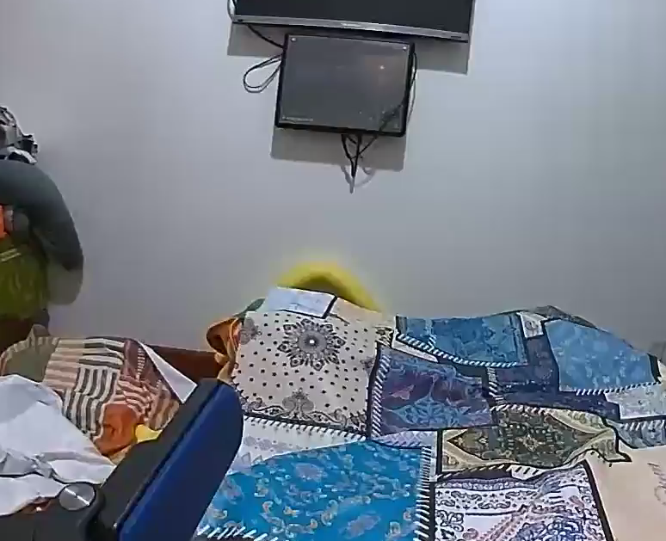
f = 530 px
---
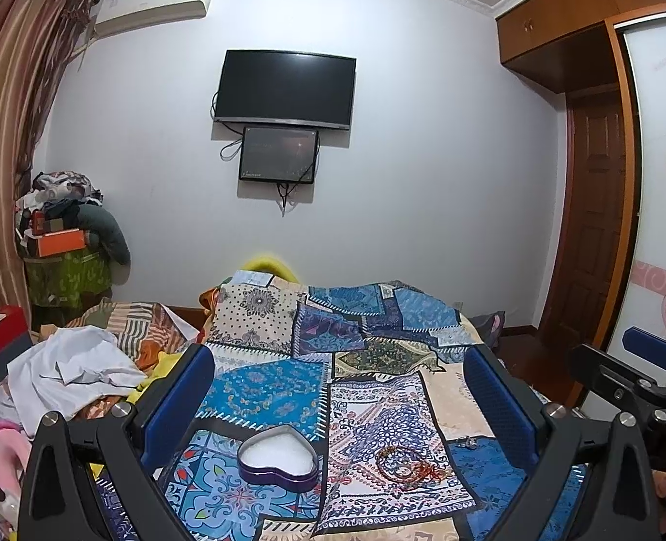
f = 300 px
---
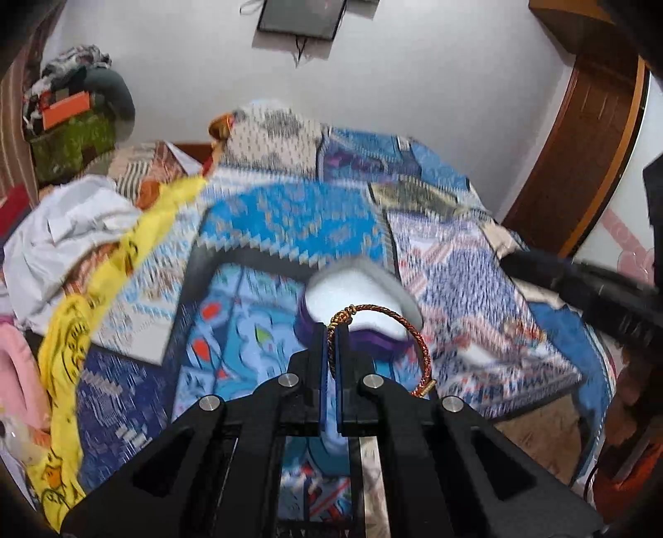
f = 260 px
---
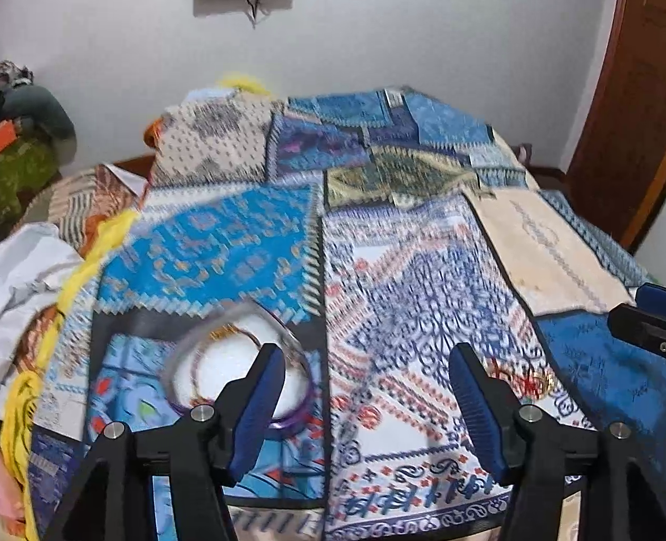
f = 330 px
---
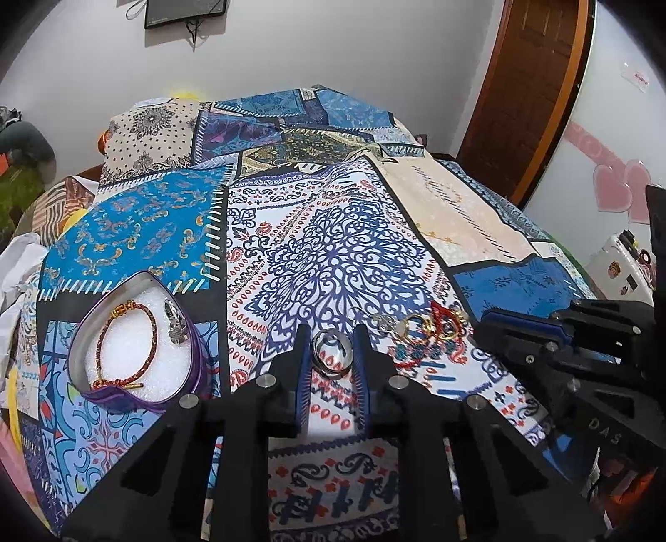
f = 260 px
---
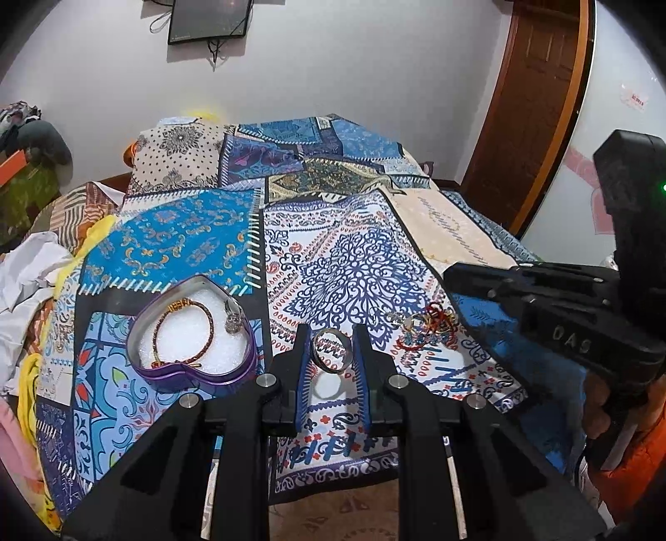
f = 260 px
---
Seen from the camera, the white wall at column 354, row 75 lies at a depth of 1.21 m.
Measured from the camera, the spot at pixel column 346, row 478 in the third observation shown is 0.12 m away.
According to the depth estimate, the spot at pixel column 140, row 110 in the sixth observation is 0.88 m from the camera.
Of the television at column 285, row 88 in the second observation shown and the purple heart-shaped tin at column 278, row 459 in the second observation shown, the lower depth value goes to the purple heart-shaped tin.
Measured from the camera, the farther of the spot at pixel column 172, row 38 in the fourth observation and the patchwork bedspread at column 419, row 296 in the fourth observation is the spot at pixel column 172, row 38 in the fourth observation.
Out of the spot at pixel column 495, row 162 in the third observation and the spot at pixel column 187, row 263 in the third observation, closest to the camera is the spot at pixel column 187, row 263 in the third observation.
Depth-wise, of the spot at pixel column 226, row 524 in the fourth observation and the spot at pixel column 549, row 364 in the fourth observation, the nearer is the spot at pixel column 226, row 524 in the fourth observation.
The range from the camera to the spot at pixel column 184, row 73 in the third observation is 0.91 m.
